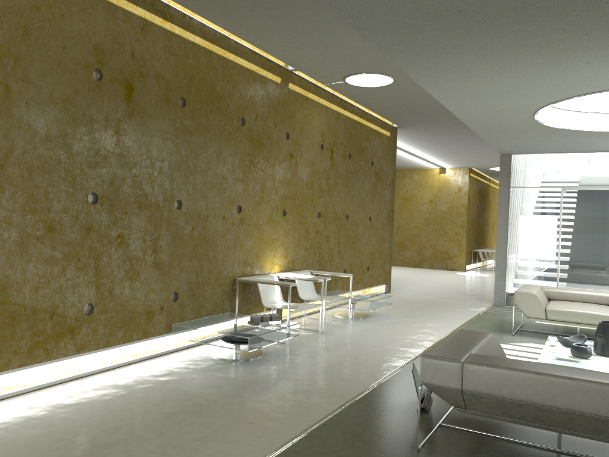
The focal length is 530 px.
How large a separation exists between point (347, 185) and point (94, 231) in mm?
4973

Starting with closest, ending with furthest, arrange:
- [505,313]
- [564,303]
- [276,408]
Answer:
[276,408]
[564,303]
[505,313]

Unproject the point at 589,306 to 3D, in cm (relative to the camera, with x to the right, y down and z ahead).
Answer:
(355, 98, 658)

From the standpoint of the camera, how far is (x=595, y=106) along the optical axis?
6.78m

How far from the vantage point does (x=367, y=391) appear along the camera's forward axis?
13.8ft

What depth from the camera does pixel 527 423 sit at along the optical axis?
2.98 metres

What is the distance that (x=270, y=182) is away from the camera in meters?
6.58

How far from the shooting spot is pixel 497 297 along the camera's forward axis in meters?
9.43

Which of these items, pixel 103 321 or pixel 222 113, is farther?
pixel 222 113

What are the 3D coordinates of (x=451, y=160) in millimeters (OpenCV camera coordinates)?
(4240, -1952, 15255)

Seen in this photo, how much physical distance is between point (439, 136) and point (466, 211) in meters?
6.00

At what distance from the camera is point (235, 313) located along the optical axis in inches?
227

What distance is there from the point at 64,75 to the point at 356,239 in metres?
5.87

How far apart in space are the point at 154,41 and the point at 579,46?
352 cm

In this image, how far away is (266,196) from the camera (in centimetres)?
650

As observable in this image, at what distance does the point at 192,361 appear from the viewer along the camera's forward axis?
192 inches

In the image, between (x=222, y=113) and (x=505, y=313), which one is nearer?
(x=222, y=113)

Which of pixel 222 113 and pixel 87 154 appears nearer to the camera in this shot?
pixel 87 154

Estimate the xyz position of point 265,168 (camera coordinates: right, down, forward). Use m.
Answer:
(-0.48, -0.74, 6.46)

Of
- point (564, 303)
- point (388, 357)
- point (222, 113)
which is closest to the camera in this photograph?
point (388, 357)

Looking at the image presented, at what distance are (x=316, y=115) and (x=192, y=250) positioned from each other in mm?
3155

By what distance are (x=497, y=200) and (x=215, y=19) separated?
734 inches

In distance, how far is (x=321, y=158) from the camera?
7.76 metres
